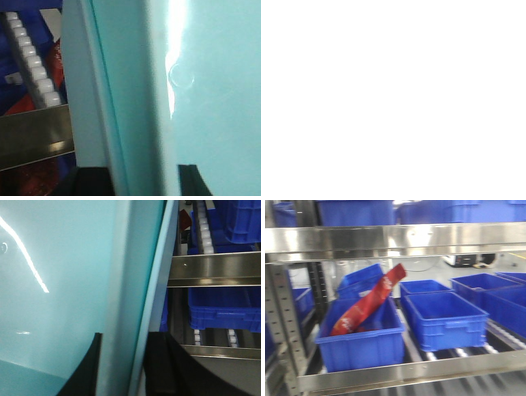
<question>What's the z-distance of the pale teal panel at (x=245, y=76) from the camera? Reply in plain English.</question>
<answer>I'd say 20.5 cm.</answer>
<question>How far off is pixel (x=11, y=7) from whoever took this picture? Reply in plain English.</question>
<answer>It's roughly 68.9 cm from the lens.</answer>
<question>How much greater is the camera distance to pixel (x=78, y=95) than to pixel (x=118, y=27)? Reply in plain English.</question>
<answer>Just about 7.5 cm.</answer>
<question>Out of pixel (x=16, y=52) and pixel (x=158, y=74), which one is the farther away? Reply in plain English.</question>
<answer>Looks like pixel (x=16, y=52).</answer>
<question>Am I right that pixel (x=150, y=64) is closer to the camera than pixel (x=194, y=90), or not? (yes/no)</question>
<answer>Yes.</answer>
